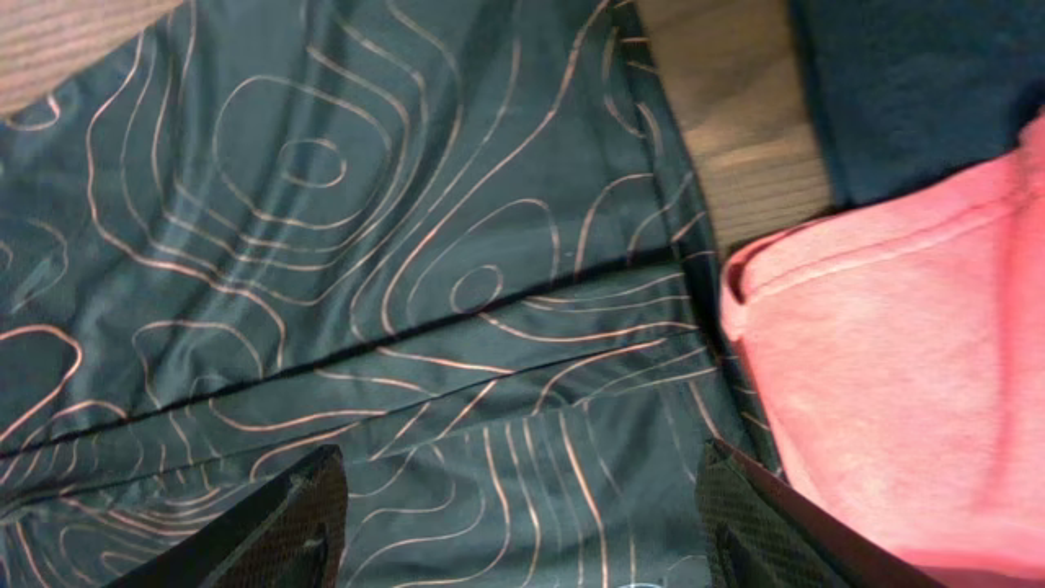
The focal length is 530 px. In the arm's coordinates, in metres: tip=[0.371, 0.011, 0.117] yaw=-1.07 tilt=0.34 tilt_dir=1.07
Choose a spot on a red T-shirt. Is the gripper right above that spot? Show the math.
Red T-shirt: at (915, 360)
Spot straight below the gripper: (578, 333)
Gap right in the image ≈ 0.118 m
Gap up in the image ≈ -0.001 m
Image right, in the arm's axes = (cos(yaw), sin(yaw)) = (cos(-1.07), sin(-1.07)) = (0.480, -0.877)
Image up, in the arm's axes = (-sin(yaw), cos(yaw)) = (0.877, 0.480)
Move = gap right · image right + gap up · image up = 0.118 · (0.480, -0.877) + (-0.001) · (0.877, 0.480) = (0.056, -0.104) m
New position = tip + move = (0.371, 0.011) + (0.056, -0.104) = (0.427, -0.093) m
Distance to move = √(0.056² + (-0.104)²) = 0.118 m
Lined up (within 0.02 m)? 0.118 ≥ 0.02, so no
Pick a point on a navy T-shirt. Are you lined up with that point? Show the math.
Navy T-shirt: at (915, 82)
Spot straight below the gripper: (578, 333)
Gap right in the image ≈ 0.108 m
Gap up in the image ≈ 0.091 m
Image right, in the arm's axes = (cos(yaw), sin(yaw)) = (cos(-1.07), sin(-1.07)) = (0.480, -0.877)
Image up, in the arm's axes = (-sin(yaw), cos(yaw)) = (0.877, 0.480)
Move = gap right · image right + gap up · image up = 0.108 · (0.480, -0.877) + 0.091 · (0.877, 0.480) = (0.132, -0.051) m
New position = tip + move = (0.371, 0.011) + (0.132, -0.051) = (0.503, -0.040) m
Distance to move = √(0.132² + (-0.051)²) = 0.142 m
Lined up (within 0.02 m)? 0.142 ≥ 0.02, so no
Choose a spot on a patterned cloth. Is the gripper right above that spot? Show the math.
Patterned cloth: at (376, 245)
Spot straight below the gripper: (578, 333)
Gap right in the image ≈ -0.087 m
Gap up in the image ≈ 0.035 m
Image right, in the arm's axes = (cos(yaw), sin(yaw)) = (cos(-1.07), sin(-1.07)) = (0.480, -0.877)
Image up, in the arm's axes = (-sin(yaw), cos(yaw)) = (0.877, 0.480)
Move = gap right · image right + gap up · image up = -0.087 · (0.480, -0.877) + 0.035 · (0.877, 0.480) = (-0.011, 0.093) m
New position = tip + move = (0.371, 0.011) + (-0.011, 0.093) = (0.360, 0.104) m
Distance to move = √((-0.011)² + 0.093²) = 0.094 m
Lined up (within 0.02 m)? 0.094 ≥ 0.02, so no
